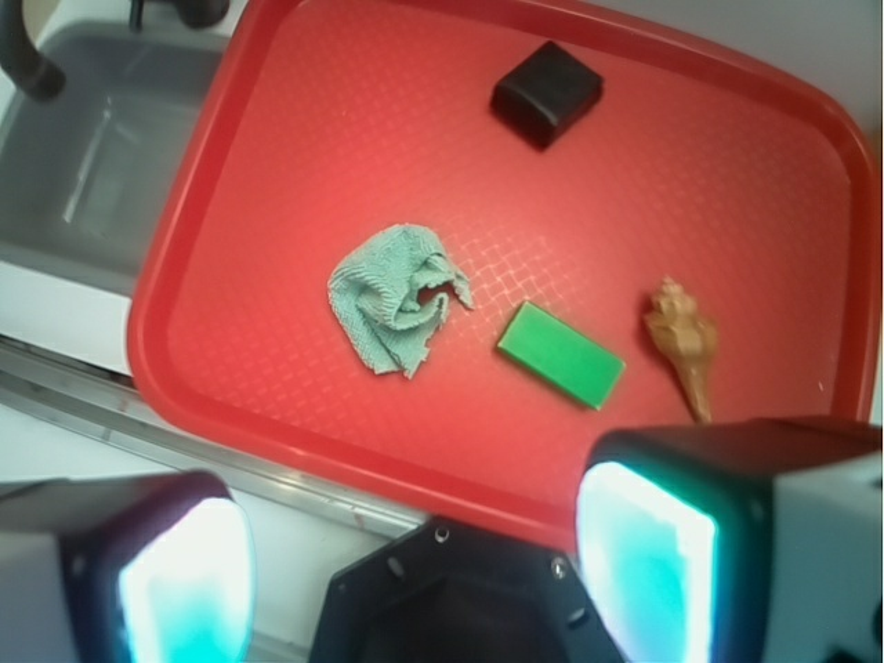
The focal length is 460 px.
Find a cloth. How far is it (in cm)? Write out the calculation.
Position in the image: (399, 297)
Endpoints: (348, 337), (452, 264)
Apparent size = √((452 - 348)² + (337 - 264)²) = 127 px
Actual size ≈ 6.6 cm
Depth = focal length · actual size / apparent size = 460 · 6.6 / 127 = 23.9 cm
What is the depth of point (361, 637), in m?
0.215
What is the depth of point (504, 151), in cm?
26.0
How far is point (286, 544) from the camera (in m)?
0.241
